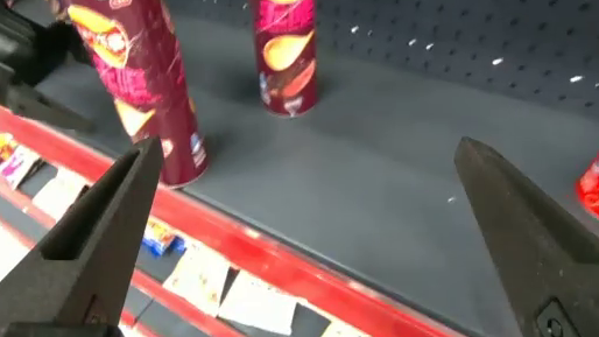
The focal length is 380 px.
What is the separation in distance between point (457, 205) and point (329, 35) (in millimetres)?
287

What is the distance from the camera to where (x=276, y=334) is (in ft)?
2.215

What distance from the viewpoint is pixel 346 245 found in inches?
12.74

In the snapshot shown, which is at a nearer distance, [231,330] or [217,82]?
[217,82]

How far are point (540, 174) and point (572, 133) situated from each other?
83 mm

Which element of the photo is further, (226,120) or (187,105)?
(226,120)

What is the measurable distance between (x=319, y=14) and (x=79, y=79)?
0.339 m

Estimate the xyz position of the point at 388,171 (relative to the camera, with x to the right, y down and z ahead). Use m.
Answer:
(0.086, 0.004, 0.378)

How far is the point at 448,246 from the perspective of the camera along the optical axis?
1.056ft

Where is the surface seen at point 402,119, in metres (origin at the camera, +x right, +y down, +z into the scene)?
(0.113, -0.054, 0.432)

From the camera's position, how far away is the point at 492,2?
1.322 ft

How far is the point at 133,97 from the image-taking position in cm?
27.8

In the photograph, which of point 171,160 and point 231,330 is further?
point 231,330

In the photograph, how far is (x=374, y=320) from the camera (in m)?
0.302

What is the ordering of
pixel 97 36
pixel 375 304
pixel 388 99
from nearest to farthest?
pixel 97 36, pixel 375 304, pixel 388 99

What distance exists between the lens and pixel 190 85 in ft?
1.608

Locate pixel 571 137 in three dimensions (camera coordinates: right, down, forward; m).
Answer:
(0.280, -0.033, 0.412)

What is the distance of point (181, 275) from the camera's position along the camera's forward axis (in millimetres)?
740

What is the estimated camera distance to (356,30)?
494 mm

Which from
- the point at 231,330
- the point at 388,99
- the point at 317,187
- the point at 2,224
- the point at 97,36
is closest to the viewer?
the point at 97,36

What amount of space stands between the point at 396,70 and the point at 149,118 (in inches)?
12.82

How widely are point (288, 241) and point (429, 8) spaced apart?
30.6cm

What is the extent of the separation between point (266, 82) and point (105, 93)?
9.15 inches
